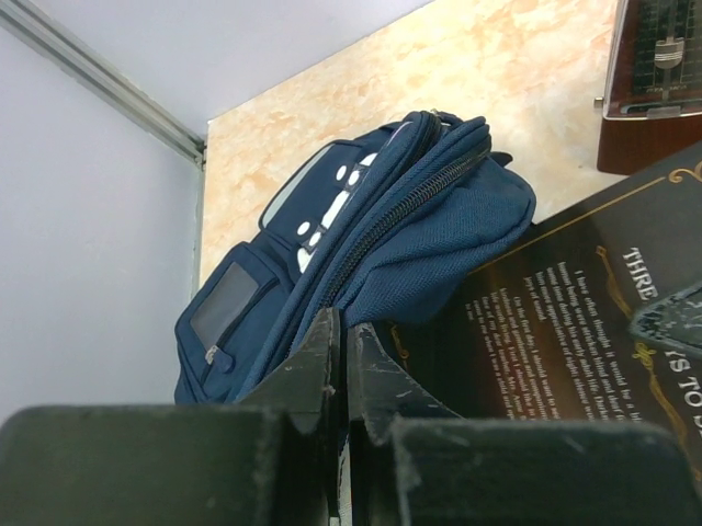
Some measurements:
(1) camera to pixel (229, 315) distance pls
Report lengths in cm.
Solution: Approximately 42.9 cm.
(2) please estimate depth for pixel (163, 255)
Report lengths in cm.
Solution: Approximately 65.3 cm.
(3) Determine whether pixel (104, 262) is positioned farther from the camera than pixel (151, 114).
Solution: No.
